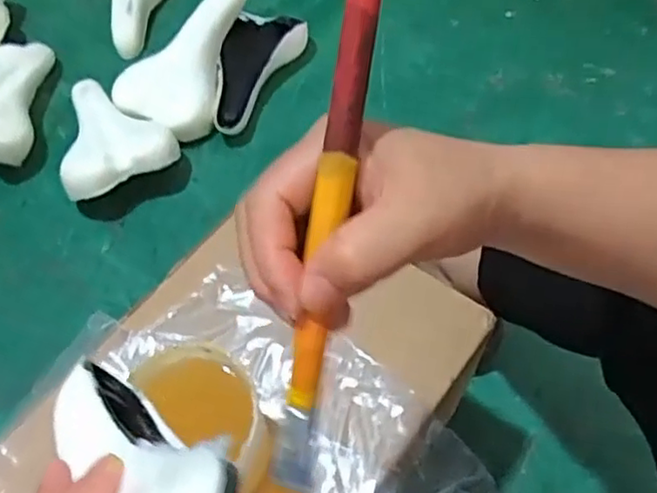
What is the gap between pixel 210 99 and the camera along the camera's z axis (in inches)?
37.09

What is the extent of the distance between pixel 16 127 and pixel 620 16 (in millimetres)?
971

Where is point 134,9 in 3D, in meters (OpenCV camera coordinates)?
(-0.309, -0.378, 1.029)

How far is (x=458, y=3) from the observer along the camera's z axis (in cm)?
109.2

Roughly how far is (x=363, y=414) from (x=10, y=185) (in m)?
0.675

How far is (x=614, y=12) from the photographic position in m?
1.121

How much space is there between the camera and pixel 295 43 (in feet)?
3.337

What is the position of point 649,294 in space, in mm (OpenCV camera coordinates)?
(148, 22, 312)

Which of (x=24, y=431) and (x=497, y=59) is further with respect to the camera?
(x=497, y=59)

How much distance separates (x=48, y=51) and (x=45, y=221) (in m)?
0.297

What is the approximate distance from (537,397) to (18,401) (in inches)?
23.40

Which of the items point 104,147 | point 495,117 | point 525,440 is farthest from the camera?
point 495,117

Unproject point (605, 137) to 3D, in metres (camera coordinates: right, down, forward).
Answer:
(0.421, -0.166, 1.019)

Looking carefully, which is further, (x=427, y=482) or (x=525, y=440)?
(x=525, y=440)

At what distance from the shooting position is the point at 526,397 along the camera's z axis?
753 millimetres

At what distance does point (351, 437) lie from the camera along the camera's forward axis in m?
0.487

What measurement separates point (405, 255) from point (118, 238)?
0.706 m

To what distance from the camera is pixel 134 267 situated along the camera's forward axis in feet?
2.757

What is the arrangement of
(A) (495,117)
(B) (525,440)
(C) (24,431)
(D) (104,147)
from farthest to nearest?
(A) (495,117) > (D) (104,147) > (B) (525,440) > (C) (24,431)

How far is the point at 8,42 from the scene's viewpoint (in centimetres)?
100.5

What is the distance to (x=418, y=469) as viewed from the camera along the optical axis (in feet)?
1.557

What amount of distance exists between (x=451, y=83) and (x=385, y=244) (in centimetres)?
84.6

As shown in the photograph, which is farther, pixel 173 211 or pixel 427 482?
pixel 173 211
